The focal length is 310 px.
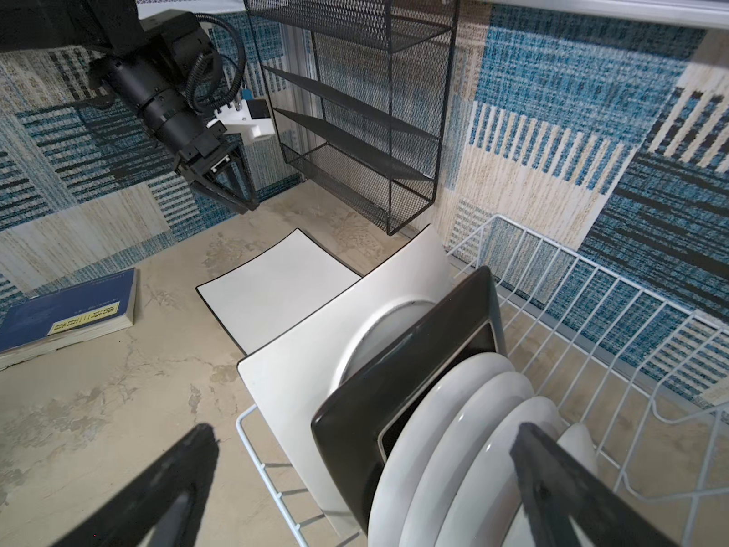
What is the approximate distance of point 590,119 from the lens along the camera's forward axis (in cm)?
36.7

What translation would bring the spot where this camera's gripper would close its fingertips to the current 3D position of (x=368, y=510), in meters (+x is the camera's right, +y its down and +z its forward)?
(0.004, 0.110, 0.128)

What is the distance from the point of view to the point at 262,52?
0.635 m

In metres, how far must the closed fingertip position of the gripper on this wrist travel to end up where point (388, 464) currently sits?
0.138

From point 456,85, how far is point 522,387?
1.360ft

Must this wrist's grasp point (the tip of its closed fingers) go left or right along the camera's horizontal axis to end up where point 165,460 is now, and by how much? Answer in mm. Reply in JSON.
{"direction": "left", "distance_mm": 50}

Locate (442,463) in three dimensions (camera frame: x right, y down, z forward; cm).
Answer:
(5.1, 11.6, 20.2)

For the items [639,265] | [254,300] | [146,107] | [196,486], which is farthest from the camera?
[254,300]

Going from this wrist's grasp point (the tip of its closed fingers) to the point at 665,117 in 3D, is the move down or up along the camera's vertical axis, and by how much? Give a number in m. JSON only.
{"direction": "up", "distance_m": 0.203}

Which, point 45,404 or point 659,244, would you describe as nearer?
point 659,244

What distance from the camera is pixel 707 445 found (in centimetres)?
36.9

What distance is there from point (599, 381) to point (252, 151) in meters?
0.773

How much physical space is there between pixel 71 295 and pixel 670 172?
864mm

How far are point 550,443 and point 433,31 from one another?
43.1 cm

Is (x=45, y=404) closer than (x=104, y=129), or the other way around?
(x=45, y=404)

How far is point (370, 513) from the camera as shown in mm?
224

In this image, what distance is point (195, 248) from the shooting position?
24.15 inches

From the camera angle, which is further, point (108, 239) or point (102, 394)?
point (108, 239)

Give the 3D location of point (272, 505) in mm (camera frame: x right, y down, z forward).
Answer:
(-99, 234, 335)

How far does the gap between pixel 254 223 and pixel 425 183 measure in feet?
1.211

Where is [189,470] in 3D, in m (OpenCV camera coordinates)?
(-0.047, 0.049, 0.083)

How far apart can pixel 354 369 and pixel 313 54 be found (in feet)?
2.096

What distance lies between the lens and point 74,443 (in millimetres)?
380

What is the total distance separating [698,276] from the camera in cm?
36.1

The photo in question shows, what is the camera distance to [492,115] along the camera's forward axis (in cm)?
44.8

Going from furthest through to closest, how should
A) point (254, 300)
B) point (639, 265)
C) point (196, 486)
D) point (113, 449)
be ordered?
point (254, 300), point (639, 265), point (113, 449), point (196, 486)

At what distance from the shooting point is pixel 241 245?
2.023 ft
